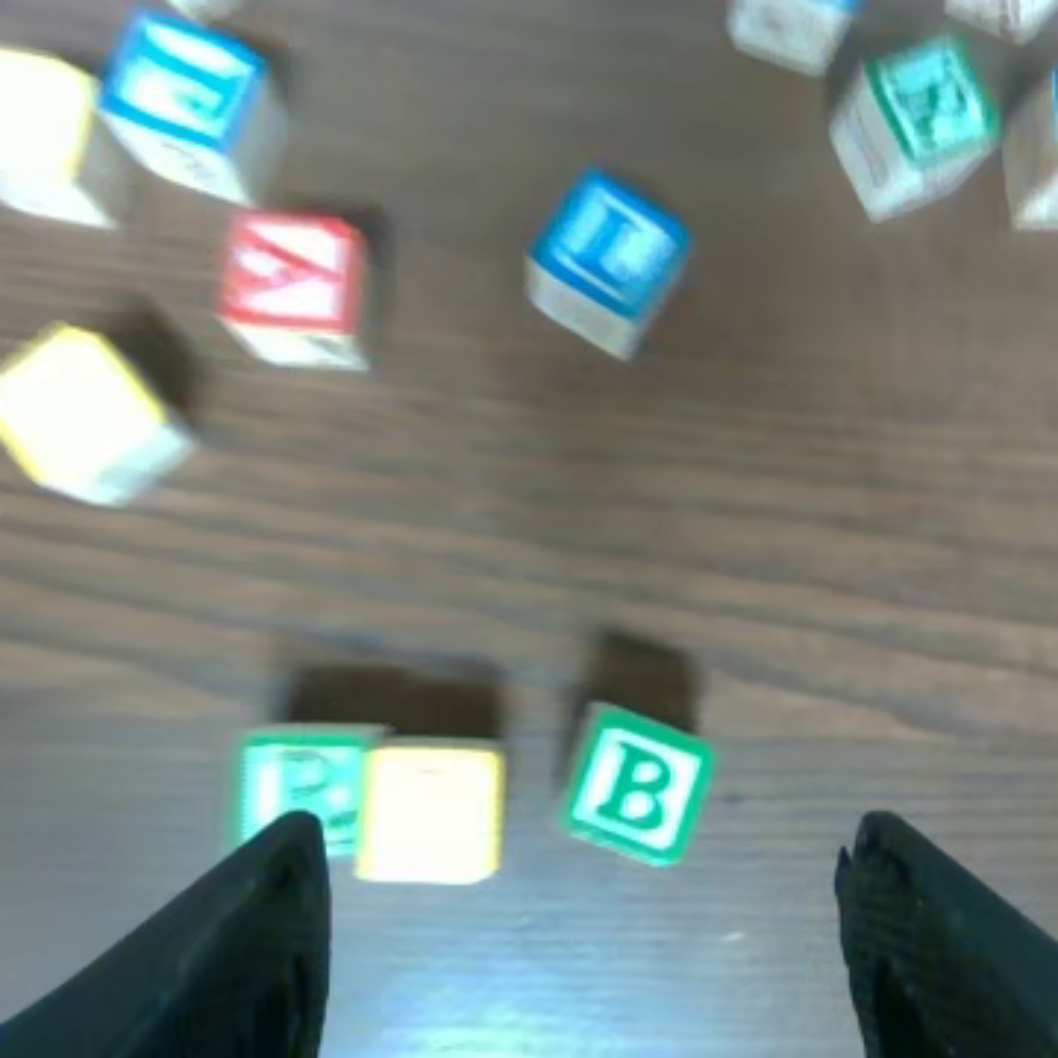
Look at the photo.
The yellow cube measures 3.3 cm across.
